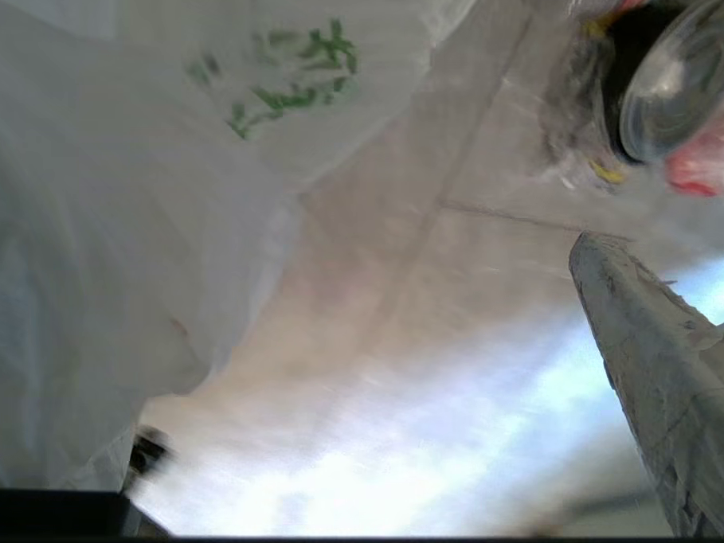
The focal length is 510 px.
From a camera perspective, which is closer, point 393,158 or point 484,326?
point 393,158

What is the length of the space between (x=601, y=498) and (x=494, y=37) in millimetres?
1634

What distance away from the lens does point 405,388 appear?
830mm

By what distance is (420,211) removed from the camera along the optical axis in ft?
2.017

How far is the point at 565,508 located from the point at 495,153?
1.403 meters

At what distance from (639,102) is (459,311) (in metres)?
0.355

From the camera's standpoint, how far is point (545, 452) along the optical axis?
1.254m

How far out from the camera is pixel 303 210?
54.5cm

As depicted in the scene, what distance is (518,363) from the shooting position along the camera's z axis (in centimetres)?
93.7

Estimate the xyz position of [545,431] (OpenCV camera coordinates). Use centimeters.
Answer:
(41.3, 36.1, 117.9)

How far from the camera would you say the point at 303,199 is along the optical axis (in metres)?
0.536

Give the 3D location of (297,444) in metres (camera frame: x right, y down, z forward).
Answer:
(-0.101, 0.270, 0.798)

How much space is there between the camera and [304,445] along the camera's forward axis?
2.645 ft

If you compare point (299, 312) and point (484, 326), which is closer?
point (299, 312)

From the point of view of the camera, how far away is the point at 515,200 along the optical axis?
0.670 metres

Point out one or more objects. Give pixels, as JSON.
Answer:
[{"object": "bag", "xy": [64, 228]}]

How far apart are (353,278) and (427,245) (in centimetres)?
10.3

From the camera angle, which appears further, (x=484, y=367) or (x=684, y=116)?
(x=484, y=367)
